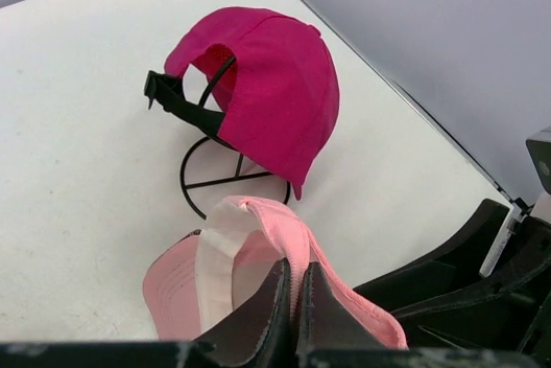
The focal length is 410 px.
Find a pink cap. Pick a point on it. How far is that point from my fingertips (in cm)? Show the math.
Where the fingertips would meet: at (303, 268), depth ≈ 14.9 cm
Pink cap: at (279, 95), depth ≈ 32.7 cm
Ahead = object depth − fingertip depth = 32.7 − 14.9 = 17.8 cm
Right of the fingertips ≈ -2.5 cm
Down from the fingertips ≈ -11.7 cm
Distance = √(ahead² + right² + down²) = √(17.8² + (-2.5)² + (-11.7)²) = 21.4 cm
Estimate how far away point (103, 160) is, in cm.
48.9
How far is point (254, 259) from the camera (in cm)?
18.5
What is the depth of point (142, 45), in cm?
56.6
